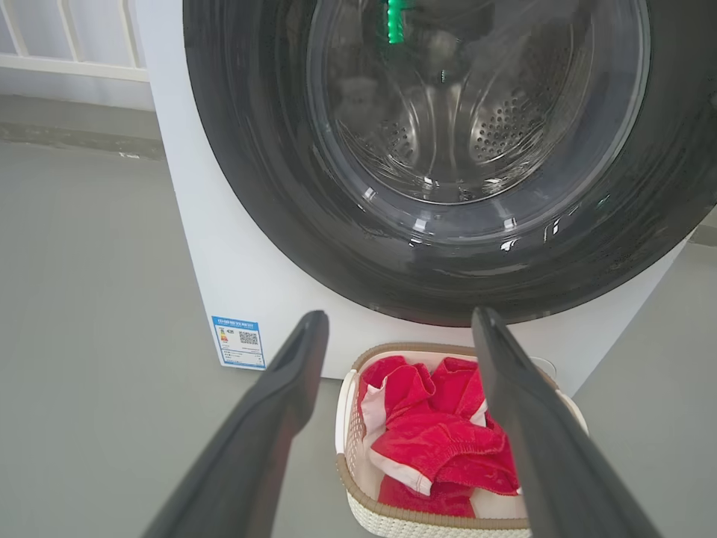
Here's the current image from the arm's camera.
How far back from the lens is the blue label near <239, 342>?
Roughly 0.595 m

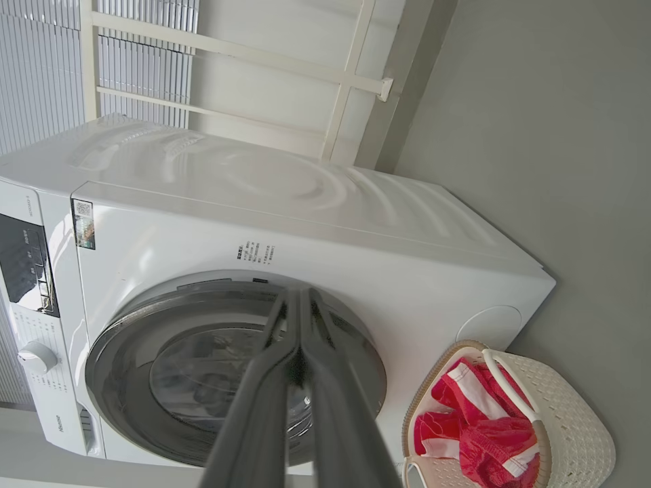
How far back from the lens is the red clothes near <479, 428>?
Roughly 0.458 m

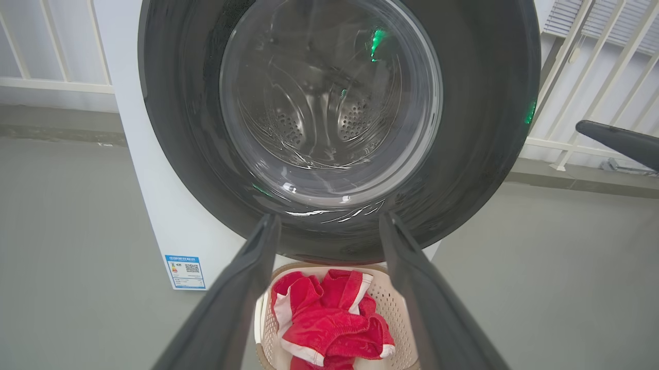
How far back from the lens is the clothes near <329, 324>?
Roughly 0.472 m

